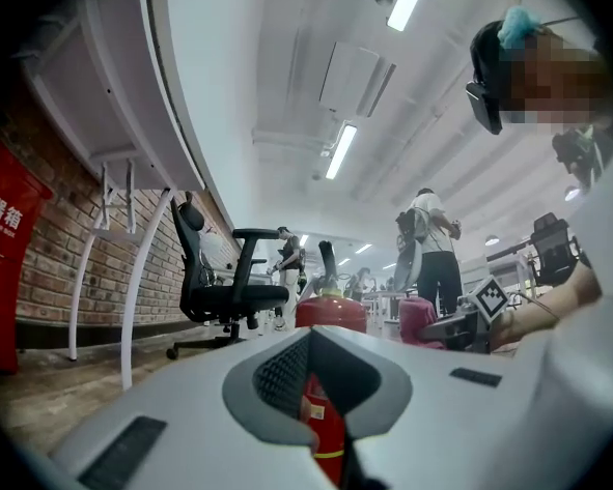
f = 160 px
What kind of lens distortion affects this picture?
Wide-angle fisheye distortion with dark corners.

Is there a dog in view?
No, none is visible.

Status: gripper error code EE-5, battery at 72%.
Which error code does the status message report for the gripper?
The gripper's error code is EE-5.

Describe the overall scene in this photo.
A low, wide-angle view shows an indoor office-like room with white tables, dark swivel chairs and a brick wall on the left. A gripper's dark jaws are in the foreground, with a red fire extinguisher just beyond them. Several people are around the room, including one close by on the right whose face is pixelated.

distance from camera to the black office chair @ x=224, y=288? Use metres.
Looks like 0.67 m.

